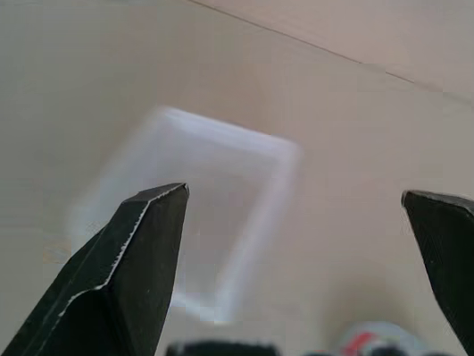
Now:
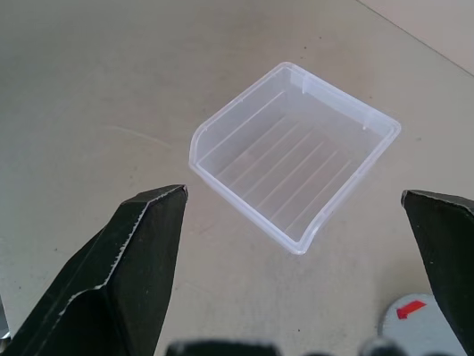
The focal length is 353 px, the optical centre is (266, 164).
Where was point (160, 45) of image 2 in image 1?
[45, 120]
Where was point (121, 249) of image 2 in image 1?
on the gripper
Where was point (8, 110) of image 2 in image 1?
out of view
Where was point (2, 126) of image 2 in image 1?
out of view
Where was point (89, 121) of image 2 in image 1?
out of view
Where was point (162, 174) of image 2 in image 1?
hidden
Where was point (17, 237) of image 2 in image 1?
out of view
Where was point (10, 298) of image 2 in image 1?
out of view
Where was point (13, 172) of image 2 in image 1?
out of view
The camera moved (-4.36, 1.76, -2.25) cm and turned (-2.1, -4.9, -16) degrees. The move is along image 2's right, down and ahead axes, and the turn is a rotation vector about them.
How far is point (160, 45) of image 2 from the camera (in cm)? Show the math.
In image 1: (45, 120)
Lens distortion: small
With the camera's turn undone = (45, 120) rotated by (2.1, 4.9, 16) degrees = (104, 56)
Shift in x = 104 - 160 = -56 px
Pixels from centre = 104 - 266 = -162 px
Depth = (focal length × move right - pixels from centre × move ahead) / shift = (353 × (-4.36) - (-162) × (-2.25)) / (-56) = (-1539.08 - 364.5) / (-56) = -1903.58 / (-56) = 34.0 cm
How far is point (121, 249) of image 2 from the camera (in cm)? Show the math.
In image 1: it moves with the camera, so can't triangulate
Depth by eye ≈ 6.4 cm
